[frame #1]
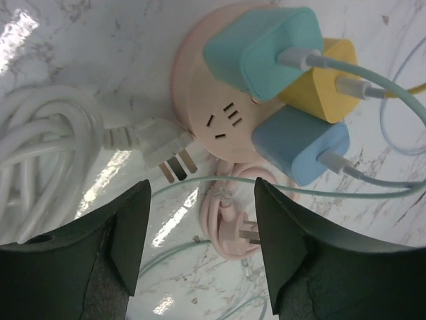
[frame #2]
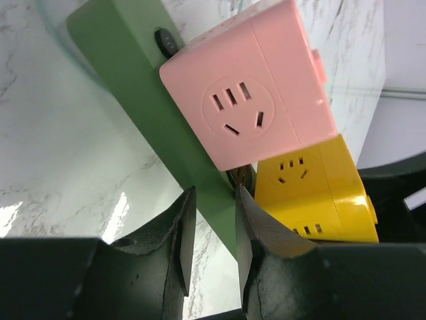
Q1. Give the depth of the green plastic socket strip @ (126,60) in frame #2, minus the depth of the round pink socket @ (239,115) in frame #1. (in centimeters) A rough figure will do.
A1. -6 cm

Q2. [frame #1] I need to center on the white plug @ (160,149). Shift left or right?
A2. left

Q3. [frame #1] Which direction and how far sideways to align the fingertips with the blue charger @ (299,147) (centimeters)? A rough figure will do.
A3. right 6 cm

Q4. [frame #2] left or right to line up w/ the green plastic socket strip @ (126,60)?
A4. left

